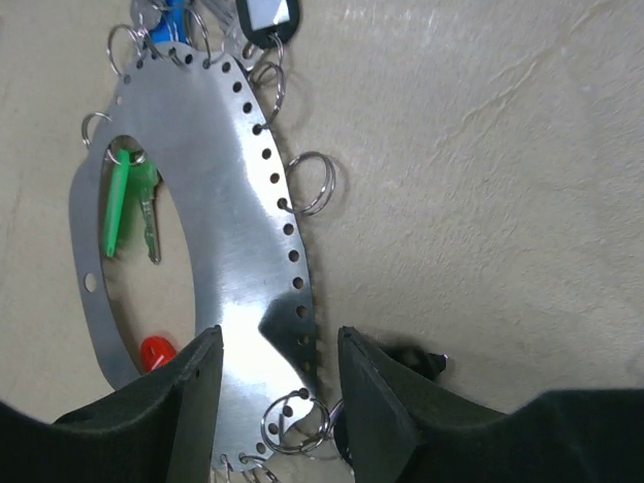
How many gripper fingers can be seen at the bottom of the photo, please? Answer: There are two gripper fingers.
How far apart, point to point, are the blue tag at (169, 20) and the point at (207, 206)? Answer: 0.079 m
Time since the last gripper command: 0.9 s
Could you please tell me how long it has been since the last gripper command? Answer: 0.9 s
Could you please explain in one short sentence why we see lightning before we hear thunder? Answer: Light travels much faster than sound.
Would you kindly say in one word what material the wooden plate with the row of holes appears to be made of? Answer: Metal
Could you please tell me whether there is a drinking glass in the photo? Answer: No, there isn't.
